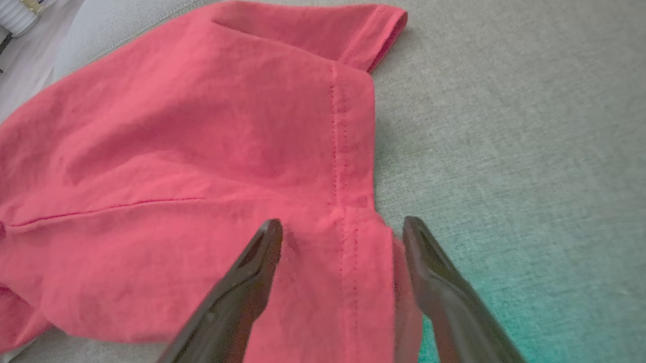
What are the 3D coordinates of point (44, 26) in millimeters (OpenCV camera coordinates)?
(-2200, -1228, 2433)

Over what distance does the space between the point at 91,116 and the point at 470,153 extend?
19.1 cm

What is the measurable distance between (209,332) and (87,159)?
0.441 ft

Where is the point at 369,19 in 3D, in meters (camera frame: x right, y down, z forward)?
(0.026, -0.090, 0.170)

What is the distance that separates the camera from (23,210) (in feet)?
0.511

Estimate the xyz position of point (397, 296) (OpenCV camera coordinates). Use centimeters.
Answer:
(2.8, 4.4, 10.9)

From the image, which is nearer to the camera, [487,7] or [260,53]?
[260,53]

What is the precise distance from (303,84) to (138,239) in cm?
10.0

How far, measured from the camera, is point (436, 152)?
13.5 cm

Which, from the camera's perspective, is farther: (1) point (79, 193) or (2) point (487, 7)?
(2) point (487, 7)

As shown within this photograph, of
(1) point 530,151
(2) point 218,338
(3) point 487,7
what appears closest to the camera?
(2) point 218,338

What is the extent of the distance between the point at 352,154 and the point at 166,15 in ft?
1.618

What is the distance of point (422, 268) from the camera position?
0.084 meters

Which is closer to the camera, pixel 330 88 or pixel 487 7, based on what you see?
pixel 330 88

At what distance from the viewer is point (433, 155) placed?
0.135 m

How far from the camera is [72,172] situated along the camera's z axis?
15.5cm

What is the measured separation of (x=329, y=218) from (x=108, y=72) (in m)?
0.142

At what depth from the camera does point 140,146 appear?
0.149 meters

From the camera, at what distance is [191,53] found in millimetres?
142

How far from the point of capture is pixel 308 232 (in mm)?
120

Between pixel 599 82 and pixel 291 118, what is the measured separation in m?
0.138

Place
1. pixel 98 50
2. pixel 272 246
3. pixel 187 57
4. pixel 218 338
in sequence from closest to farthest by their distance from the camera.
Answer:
1. pixel 218 338
2. pixel 272 246
3. pixel 187 57
4. pixel 98 50

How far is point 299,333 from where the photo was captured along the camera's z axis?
0.358 feet
